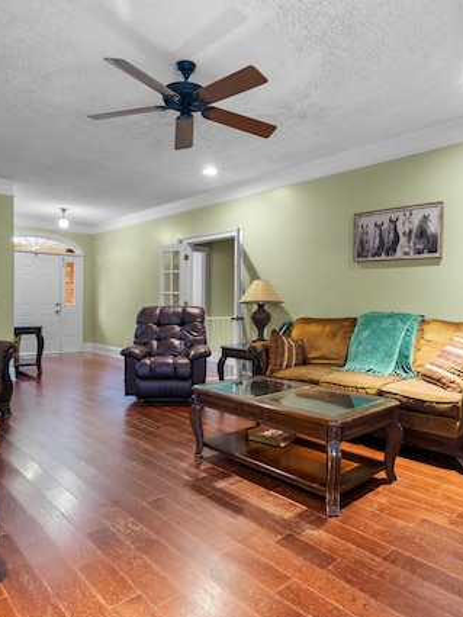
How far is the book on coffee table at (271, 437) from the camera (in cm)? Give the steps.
Edge pixels: (247, 431), (292, 441)
Real span ≈ 32.3 cm
Apparent span = √((292 − 247)² + (441 − 431)²) = 46 px
Focal length ≈ 440 px
Distance = focal length × real span / apparent span = 440 × 32.3 / 46 = 309.0 cm
